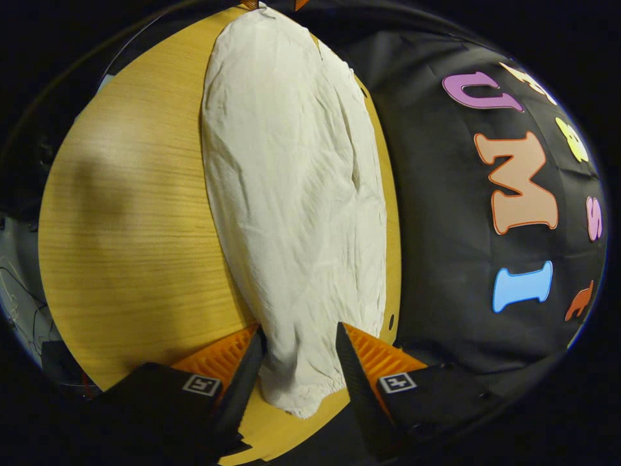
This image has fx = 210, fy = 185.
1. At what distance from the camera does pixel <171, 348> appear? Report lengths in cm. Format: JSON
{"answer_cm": 7.7}
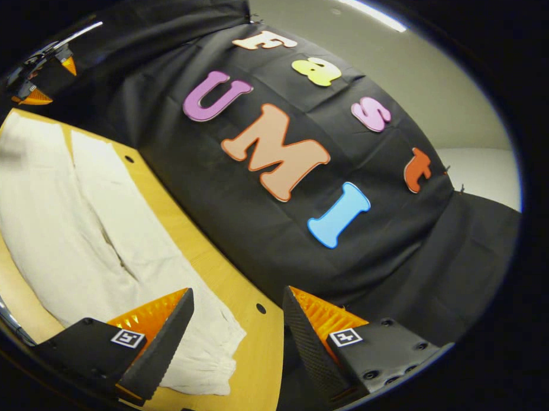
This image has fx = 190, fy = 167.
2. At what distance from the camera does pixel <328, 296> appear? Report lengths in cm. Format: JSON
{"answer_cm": 79.9}
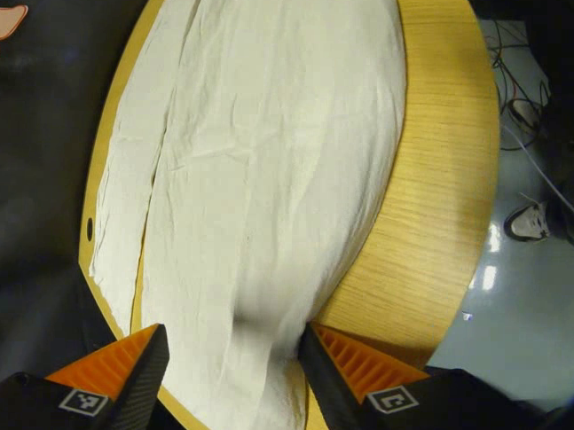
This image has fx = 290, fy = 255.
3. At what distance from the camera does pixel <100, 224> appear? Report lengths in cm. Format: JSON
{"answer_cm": 41.8}
